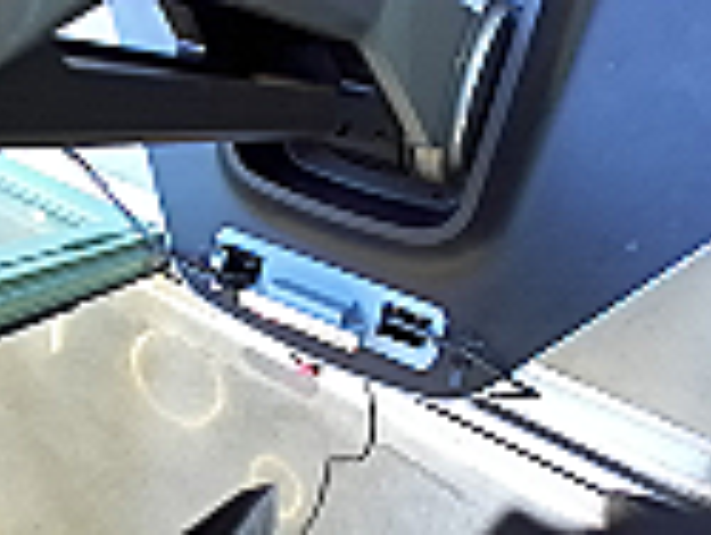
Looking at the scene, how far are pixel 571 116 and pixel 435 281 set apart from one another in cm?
15.0

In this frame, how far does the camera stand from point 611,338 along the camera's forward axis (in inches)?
24.69

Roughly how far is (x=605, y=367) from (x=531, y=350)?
1.092ft

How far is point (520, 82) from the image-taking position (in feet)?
1.112

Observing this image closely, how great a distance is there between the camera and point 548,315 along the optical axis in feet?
1.199

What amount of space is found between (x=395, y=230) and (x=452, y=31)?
0.493ft

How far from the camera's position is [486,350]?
1.287ft

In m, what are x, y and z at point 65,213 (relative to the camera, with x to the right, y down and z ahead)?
(-0.558, -0.104, 1.002)

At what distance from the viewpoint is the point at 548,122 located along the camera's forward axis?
338 millimetres

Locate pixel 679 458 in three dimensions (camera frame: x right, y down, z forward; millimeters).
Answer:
(400, 236, 621)

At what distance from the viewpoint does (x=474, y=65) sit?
28.5 centimetres

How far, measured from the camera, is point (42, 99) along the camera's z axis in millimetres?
119

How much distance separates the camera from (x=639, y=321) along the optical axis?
1.984 feet

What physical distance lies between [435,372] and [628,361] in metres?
0.346

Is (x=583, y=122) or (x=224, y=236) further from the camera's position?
(x=224, y=236)

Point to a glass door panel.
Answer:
(14,247)

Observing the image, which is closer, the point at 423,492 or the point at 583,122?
the point at 583,122

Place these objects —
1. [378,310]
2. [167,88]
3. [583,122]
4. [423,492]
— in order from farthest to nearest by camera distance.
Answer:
1. [423,492]
2. [378,310]
3. [583,122]
4. [167,88]
